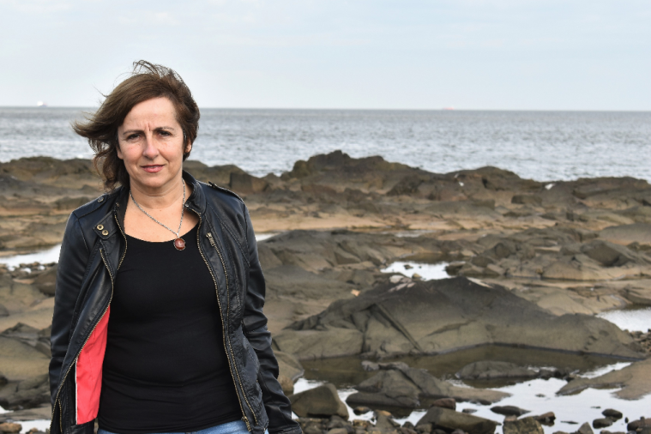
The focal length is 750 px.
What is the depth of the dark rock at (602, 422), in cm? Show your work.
Edge pixels: (592, 424), (613, 421)
Actual size ≈ 16.7 cm
Size in pixels = √((613 − 592)² + (424 − 421)²) = 21 px
Depth = focal length × actual size / size in pixels = 750 × 16.7 / 21 = 596.4 cm
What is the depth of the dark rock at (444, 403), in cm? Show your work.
Edge pixels: (431, 404), (455, 408)
Actual size ≈ 20.9 cm
Size in pixels = √((455 − 431)² + (408 − 404)²) = 24 px
Depth = focal length × actual size / size in pixels = 750 × 20.9 / 24 = 653.1 cm
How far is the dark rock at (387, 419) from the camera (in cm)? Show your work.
Edge pixels: (375, 424), (400, 424)
Actual size ≈ 19.8 cm
Size in pixels = 400 − 375 = 25 px
Depth = focal length × actual size / size in pixels = 750 × 19.8 / 25 = 594.0 cm
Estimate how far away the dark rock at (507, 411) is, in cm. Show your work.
Edge pixels: (490, 409), (529, 411)
Actual size ≈ 32.8 cm
Size in pixels = √((529 − 490)² + (411 − 409)²) = 39 px
Depth = focal length × actual size / size in pixels = 750 × 32.8 / 39 = 630.8 cm
